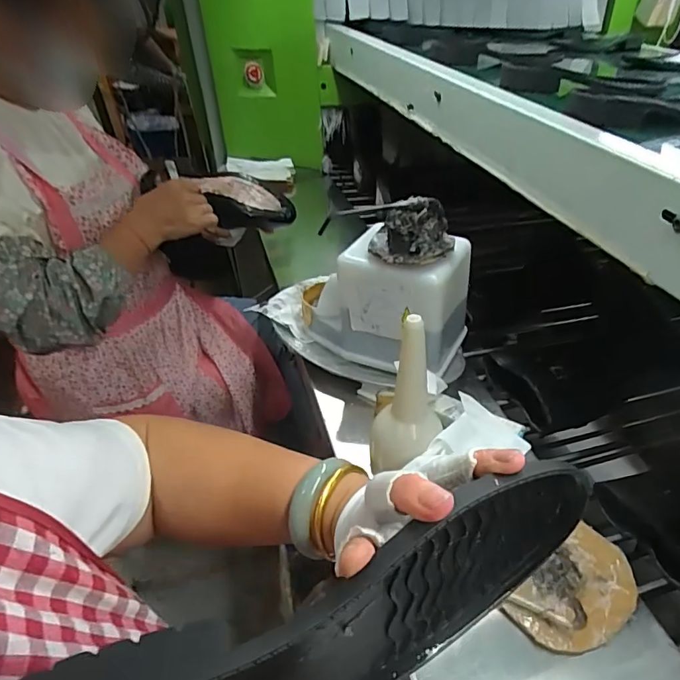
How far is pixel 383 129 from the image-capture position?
1.348 m

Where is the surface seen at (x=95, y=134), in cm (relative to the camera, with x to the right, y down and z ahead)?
(-41.3, -34.6, 100.2)

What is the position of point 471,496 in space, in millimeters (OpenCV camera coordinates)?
(56, 67, 191)

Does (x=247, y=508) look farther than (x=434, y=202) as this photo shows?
No

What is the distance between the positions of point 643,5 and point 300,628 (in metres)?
2.281

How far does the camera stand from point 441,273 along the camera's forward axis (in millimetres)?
602

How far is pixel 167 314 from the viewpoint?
1030mm

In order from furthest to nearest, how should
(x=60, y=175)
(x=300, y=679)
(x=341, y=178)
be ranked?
(x=341, y=178)
(x=60, y=175)
(x=300, y=679)

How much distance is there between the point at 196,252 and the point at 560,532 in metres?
1.150

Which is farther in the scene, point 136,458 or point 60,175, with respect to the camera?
point 60,175

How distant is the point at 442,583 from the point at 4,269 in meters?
0.745

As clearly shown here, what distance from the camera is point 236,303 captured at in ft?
3.777

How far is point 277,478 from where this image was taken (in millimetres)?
340

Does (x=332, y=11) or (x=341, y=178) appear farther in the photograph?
(x=341, y=178)

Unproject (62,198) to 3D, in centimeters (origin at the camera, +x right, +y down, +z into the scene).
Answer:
(-40.5, -20.1, 85.7)

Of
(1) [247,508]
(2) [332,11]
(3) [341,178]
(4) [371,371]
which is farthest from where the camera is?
(3) [341,178]

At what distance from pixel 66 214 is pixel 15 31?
0.743ft

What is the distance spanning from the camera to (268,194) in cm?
97.7

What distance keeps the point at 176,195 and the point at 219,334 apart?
1.030 ft

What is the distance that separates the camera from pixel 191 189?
897mm

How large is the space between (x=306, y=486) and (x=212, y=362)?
30.40 inches

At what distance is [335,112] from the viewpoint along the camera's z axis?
1451 mm

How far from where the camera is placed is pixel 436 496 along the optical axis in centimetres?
18.2
